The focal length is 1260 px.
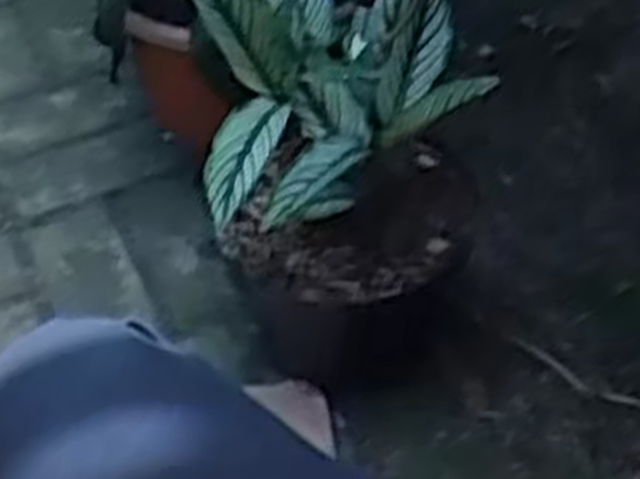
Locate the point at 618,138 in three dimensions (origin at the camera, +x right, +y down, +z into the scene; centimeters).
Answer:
(29.5, -10.0, 127.3)

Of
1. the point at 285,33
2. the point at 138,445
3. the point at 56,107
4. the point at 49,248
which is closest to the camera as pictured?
the point at 138,445

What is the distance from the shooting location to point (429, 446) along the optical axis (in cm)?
106.0

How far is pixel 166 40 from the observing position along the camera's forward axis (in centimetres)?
114.4

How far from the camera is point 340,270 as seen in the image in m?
1.000

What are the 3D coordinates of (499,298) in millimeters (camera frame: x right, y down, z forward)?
(161, 53, 1144)

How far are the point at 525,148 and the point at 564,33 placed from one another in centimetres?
19.7

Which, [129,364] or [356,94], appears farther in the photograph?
[356,94]

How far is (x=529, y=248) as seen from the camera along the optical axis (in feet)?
3.912

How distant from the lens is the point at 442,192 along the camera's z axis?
1034 millimetres

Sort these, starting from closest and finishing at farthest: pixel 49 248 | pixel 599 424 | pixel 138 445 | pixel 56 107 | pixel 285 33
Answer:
pixel 138 445, pixel 285 33, pixel 599 424, pixel 49 248, pixel 56 107

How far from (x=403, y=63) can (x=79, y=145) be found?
21.00 inches

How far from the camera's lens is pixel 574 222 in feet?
3.985

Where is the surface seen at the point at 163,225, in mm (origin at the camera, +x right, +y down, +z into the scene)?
(-155, -14, 1234)

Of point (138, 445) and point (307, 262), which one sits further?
point (307, 262)

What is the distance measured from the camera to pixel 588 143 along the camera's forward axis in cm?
126.7

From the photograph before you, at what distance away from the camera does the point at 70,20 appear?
5.001ft

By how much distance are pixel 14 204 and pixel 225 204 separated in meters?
0.469

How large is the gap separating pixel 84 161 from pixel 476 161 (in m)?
0.415

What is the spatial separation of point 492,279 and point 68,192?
45.2 cm

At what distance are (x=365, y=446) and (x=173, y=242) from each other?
0.296m

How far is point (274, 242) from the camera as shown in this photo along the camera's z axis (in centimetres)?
100.3

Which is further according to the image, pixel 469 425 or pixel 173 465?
pixel 469 425
